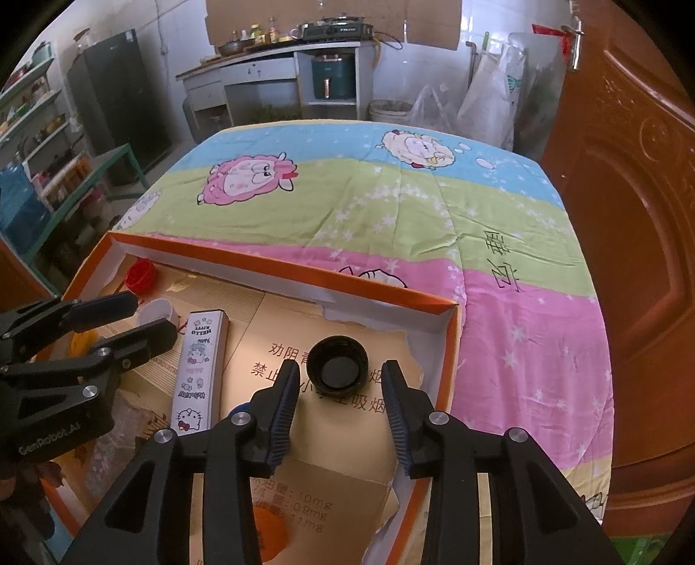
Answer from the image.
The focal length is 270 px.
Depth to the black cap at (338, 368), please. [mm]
Approximately 130 millimeters
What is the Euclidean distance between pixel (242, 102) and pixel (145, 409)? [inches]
Approximately 74.7 inches
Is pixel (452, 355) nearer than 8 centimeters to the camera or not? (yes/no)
No
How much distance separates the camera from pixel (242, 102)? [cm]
Approximately 132.9 centimeters
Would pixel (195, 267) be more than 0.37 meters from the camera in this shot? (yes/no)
No
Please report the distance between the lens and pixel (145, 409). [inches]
Approximately 4.5 inches
